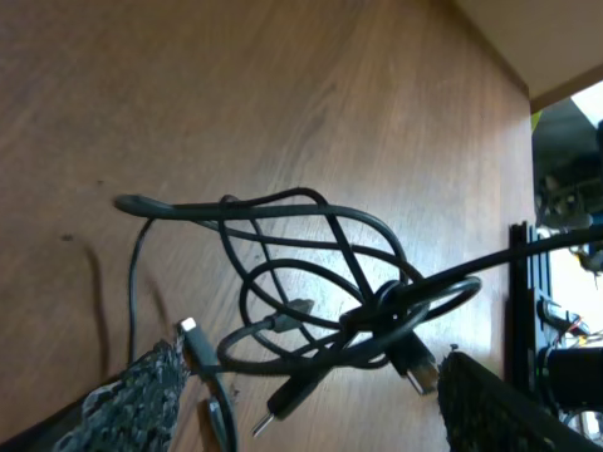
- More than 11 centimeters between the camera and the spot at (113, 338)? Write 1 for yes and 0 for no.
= 1
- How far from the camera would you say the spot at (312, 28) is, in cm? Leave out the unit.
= 42.0
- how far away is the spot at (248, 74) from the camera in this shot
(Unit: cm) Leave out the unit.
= 35.1
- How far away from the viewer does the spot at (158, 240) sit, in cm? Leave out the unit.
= 26.5
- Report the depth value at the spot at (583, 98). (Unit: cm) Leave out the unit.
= 239.6
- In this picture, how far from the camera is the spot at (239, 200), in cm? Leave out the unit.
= 30.7
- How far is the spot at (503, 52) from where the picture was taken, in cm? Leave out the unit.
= 70.5
